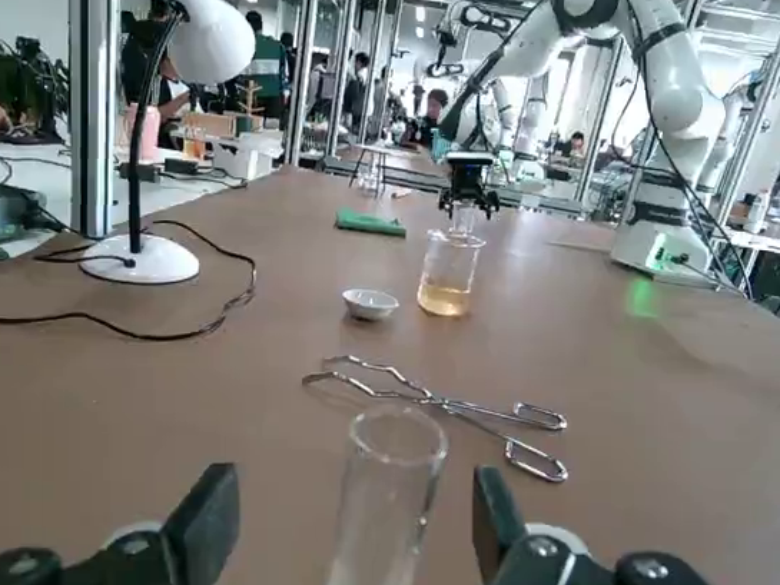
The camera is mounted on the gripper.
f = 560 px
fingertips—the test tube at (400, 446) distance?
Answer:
Close to 5.8 cm.
